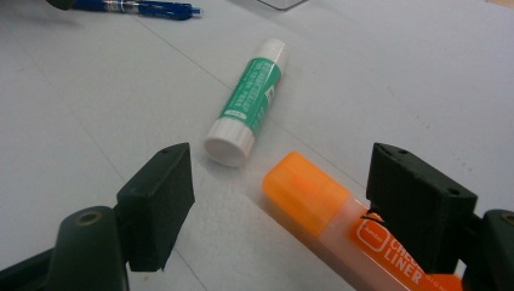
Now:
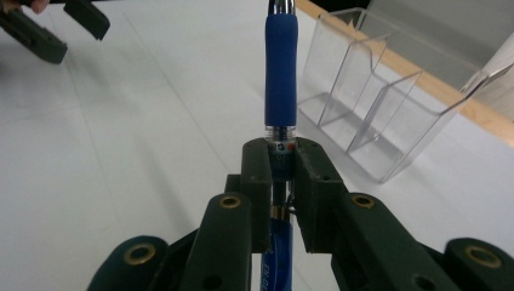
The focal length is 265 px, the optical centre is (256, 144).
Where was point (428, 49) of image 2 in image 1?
out of view
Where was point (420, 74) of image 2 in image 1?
out of view
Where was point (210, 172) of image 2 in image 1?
[122, 25]
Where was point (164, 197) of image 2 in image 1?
[78, 45]
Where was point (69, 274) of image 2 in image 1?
out of view
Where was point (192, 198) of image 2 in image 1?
[105, 42]
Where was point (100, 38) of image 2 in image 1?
out of view
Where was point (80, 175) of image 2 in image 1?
out of view
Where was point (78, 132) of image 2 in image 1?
out of view
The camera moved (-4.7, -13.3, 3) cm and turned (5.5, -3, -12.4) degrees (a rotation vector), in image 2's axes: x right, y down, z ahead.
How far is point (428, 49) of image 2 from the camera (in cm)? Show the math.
Match in image 1: out of view, so can't triangulate
Depth by eye ≈ 21.8 cm
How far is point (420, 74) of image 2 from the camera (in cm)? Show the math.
Match in image 1: out of view, so can't triangulate
Depth by eye ≈ 22.6 cm
